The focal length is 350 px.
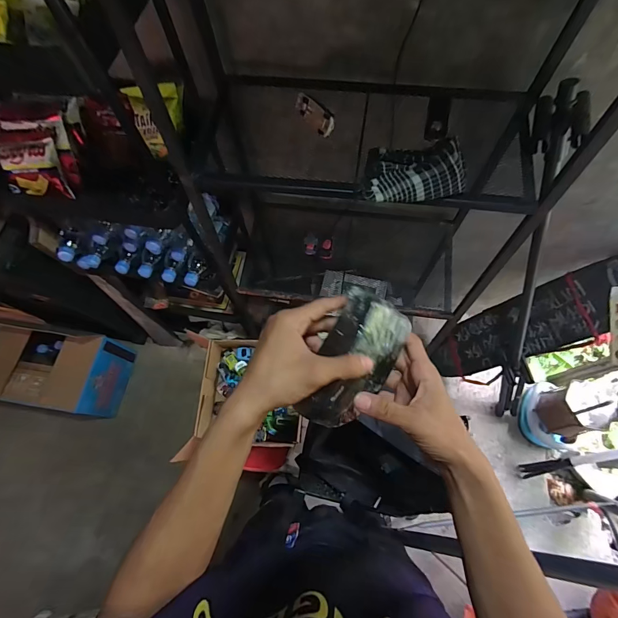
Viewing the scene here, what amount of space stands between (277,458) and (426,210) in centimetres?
78.0

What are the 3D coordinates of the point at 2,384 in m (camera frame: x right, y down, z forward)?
(-1.059, 0.260, 1.223)

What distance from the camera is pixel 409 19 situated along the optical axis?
1.813ft

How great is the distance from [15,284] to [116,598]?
1.20 m

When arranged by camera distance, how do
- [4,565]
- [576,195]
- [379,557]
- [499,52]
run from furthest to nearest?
[4,565] → [576,195] → [499,52] → [379,557]

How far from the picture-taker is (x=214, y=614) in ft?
1.02

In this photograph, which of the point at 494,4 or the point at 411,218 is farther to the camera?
the point at 411,218

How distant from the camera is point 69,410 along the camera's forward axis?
47.08 inches

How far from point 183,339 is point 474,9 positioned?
1.36 m

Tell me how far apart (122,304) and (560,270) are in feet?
4.56

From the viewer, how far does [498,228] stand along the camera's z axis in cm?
90.1

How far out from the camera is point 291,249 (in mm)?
1324

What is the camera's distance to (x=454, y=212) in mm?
941

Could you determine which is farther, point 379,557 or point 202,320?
point 202,320

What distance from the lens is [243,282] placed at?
1372 millimetres

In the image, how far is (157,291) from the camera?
1178 mm

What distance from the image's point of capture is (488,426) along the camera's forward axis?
4.534 ft

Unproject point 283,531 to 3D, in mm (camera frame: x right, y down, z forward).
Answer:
(-35, 308, 489)

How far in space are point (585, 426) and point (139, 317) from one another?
1548mm

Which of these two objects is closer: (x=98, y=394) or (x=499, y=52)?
(x=499, y=52)

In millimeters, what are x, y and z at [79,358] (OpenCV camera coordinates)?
(-805, 175, 1240)

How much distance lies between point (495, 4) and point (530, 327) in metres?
0.93

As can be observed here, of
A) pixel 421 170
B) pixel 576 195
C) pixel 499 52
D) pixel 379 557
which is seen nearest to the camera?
pixel 379 557
